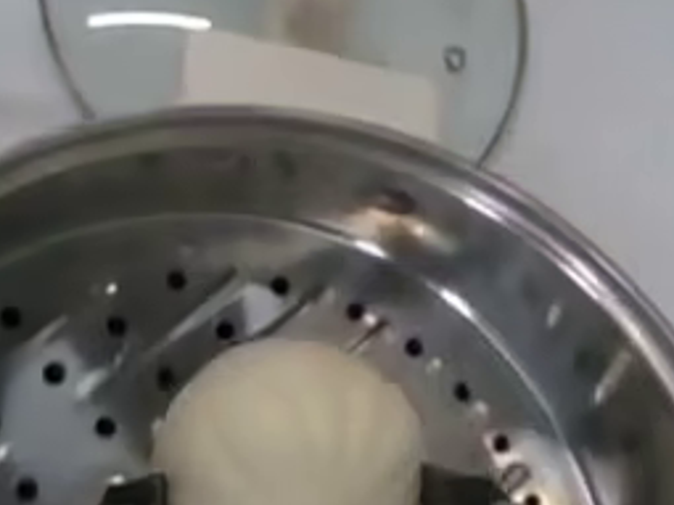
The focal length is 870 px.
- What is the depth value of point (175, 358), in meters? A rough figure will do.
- roughly 0.28 m
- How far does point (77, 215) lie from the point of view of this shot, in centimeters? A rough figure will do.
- roughly 25 cm
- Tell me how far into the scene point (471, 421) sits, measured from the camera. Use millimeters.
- roughly 303 mm
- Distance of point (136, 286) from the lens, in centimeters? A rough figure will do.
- roughly 28 cm
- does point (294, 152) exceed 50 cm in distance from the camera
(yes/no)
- no
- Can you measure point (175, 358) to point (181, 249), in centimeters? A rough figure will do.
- roughly 4 cm
